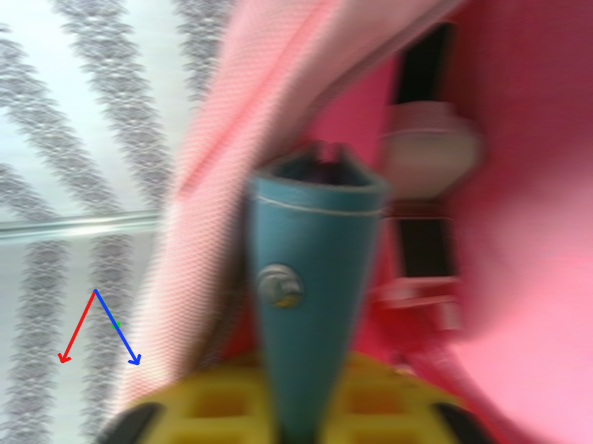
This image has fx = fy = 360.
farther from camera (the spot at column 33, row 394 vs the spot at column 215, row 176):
the spot at column 33, row 394
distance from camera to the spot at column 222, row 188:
70 mm
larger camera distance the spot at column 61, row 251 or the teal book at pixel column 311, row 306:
the spot at column 61, row 251
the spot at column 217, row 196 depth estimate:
70 mm
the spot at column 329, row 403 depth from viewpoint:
61 mm
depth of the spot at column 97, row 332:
744 mm
